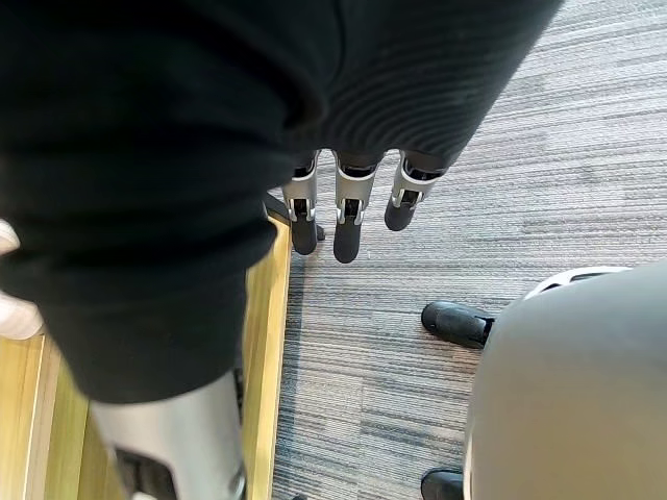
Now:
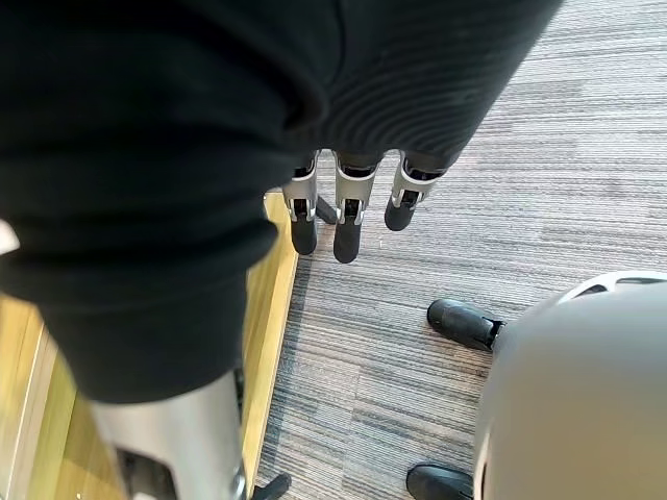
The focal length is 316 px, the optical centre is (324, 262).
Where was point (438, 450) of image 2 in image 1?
[449, 454]
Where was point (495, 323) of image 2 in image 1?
[488, 320]
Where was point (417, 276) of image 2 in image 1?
[407, 282]
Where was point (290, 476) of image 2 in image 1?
[306, 497]
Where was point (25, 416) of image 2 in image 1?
[29, 463]
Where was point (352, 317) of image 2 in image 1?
[349, 329]
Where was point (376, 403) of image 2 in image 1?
[382, 413]
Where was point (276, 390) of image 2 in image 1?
[282, 410]
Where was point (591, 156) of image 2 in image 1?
[561, 147]
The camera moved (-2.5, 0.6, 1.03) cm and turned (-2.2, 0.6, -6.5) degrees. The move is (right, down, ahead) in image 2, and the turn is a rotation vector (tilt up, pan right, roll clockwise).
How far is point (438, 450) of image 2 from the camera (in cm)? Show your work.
Match in image 1: (449, 454)
Lens distortion: small
Corrected for the turn = (449, 454) rotated by (2.2, -0.6, 6.5) degrees = (421, 449)
Shift in x = 421 − 438 = -17 px
Pixels from centre = 421 − 324 = 97 px
Depth = (focal length × move right − pixels from centre × move ahead) ÷ shift = (316 × (-2.5) − 97 × 1.03) ÷ (-17) = (-790 − 99.91) ÷ (-17) = -889.91 ÷ (-17) = 52.3 cm
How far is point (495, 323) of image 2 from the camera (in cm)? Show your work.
Match in image 1: (488, 320)
Lens distortion: small
Corrected for the turn = (488, 320) rotated by (2.2, -0.6, 6.5) degrees = (476, 325)
Shift in x = 476 − 495 = -19 px
Pixels from centre = 476 − 324 = 152 px
Depth = (focal length × move right − pixels from centre × move ahead) ÷ shift = (316 × (-2.5) − 152 × 1.03) ÷ (-19) = (-790 − 156.56) ÷ (-19) = -946.56 ÷ (-19) = 49.8 cm
